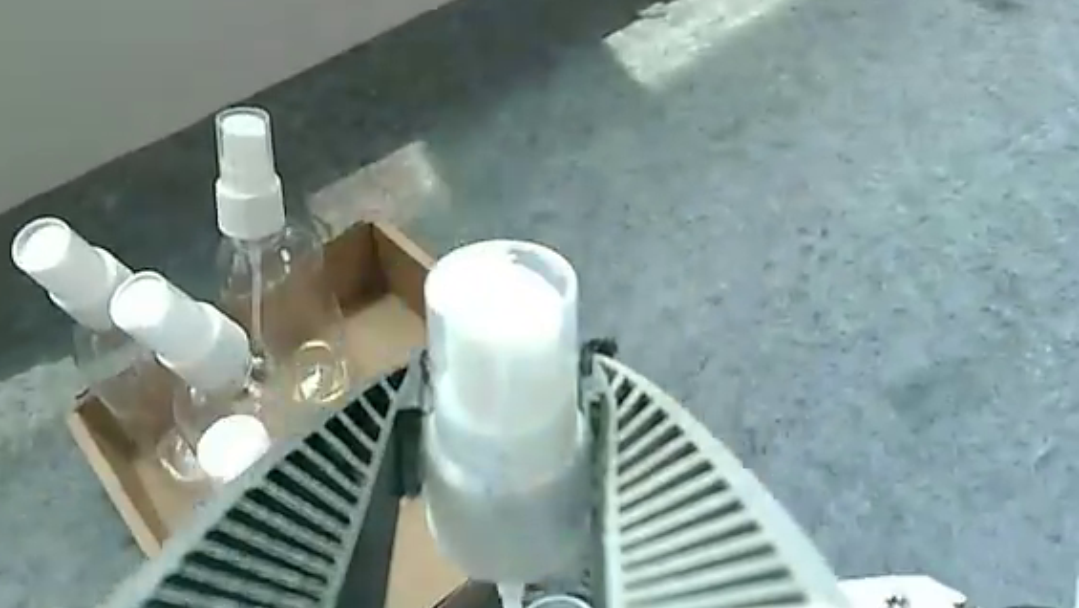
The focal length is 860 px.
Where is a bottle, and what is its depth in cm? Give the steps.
Position in the image: (279, 293)
Opposite edges: (221, 272), (321, 244)
Apparent size = √((321 - 221)² + (272 - 244)²) = 104 px
Actual size ≈ 3.8 cm
Depth = focal length × actual size / apparent size = 860 × 3.8 / 104 = 31.4 cm
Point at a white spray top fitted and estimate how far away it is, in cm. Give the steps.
Position in the image: (79, 274)
Opposite edges: (51, 299), (88, 245)
Apparent size = √((88 - 51)² + (299 - 245)²) = 65 px
Actual size ≈ 1.9 cm
Depth = focal length × actual size / apparent size = 860 × 1.9 / 65 = 25.1 cm
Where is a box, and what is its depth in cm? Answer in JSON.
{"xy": [377, 268], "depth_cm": 40.4}
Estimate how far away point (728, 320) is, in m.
0.389
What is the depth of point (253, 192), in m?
0.288
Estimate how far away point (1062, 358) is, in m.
0.366
